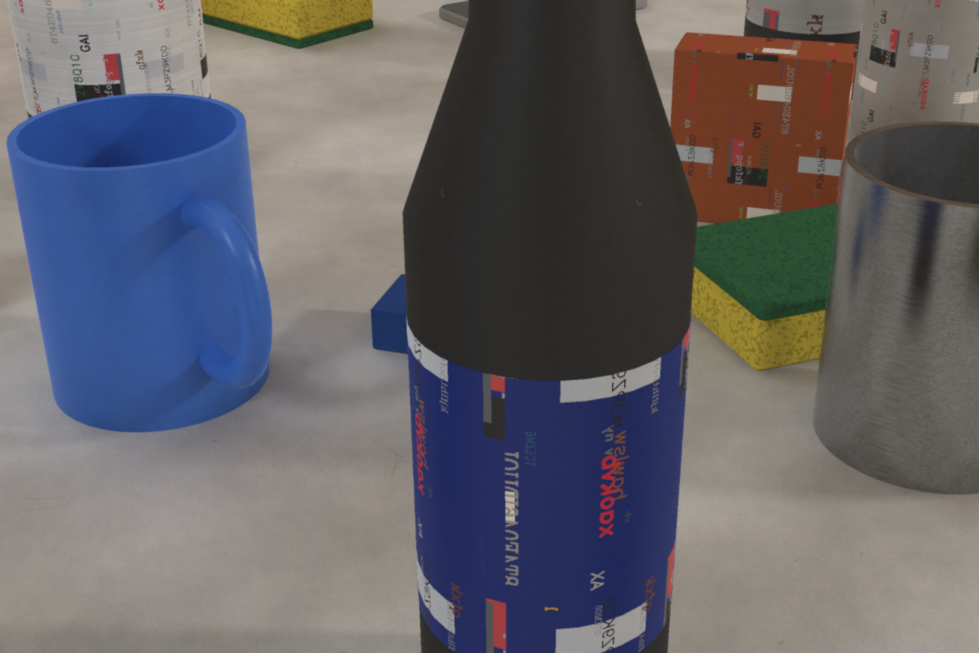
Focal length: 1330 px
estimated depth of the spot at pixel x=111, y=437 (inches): 17.9
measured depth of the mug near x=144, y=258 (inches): 16.9
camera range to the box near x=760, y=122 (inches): 23.0
